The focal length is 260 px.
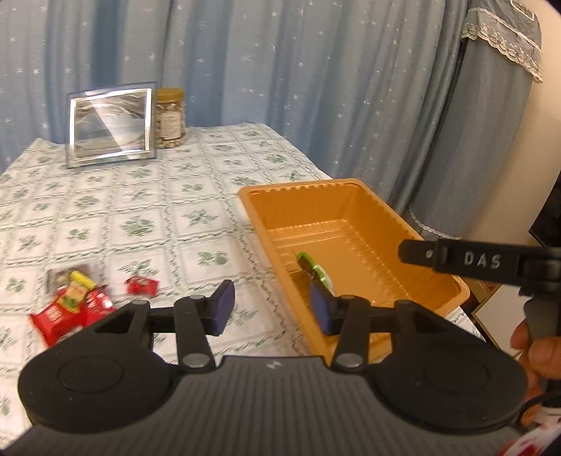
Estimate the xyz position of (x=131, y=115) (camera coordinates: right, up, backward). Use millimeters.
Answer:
(-301, 225, -463)

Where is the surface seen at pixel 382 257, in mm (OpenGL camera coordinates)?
(163, -53, -366)

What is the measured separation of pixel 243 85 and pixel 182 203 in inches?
20.03

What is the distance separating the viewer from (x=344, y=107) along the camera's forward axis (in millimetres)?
866

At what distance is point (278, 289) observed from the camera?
307 mm

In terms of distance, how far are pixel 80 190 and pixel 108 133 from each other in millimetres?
145

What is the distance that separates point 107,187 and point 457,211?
1.38m

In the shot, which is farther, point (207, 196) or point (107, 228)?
point (207, 196)

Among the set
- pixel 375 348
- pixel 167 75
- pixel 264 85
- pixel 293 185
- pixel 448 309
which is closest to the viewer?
pixel 375 348

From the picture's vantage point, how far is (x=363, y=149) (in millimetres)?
1198

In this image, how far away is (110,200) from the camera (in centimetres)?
38.9

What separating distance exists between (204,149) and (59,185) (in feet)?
1.14

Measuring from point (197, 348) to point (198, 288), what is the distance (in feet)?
0.78

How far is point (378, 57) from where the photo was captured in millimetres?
854

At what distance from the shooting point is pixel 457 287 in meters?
0.25

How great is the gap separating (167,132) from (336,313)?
1.944 ft

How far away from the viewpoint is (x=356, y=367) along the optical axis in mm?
57

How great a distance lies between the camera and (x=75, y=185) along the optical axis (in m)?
0.41

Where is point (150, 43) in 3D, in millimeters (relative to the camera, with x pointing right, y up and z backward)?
(-327, 474, -520)

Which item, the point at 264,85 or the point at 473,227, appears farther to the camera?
the point at 473,227

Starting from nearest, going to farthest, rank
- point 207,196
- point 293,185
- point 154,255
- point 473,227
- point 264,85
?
point 154,255 → point 293,185 → point 207,196 → point 264,85 → point 473,227

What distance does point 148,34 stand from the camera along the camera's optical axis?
497mm

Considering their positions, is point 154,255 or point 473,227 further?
point 473,227
